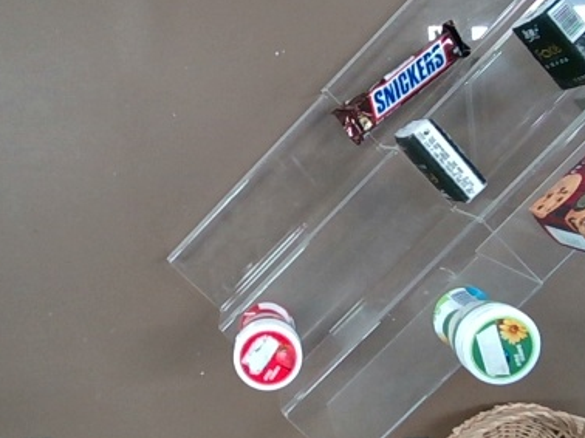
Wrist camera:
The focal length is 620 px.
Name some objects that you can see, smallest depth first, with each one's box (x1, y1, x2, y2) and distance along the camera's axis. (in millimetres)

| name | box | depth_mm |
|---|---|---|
| white green yogurt bottle | [433, 286, 542, 385] | 378 |
| white red yogurt bottle | [234, 302, 303, 392] | 430 |
| chocolate candy bar | [334, 22, 470, 144] | 519 |

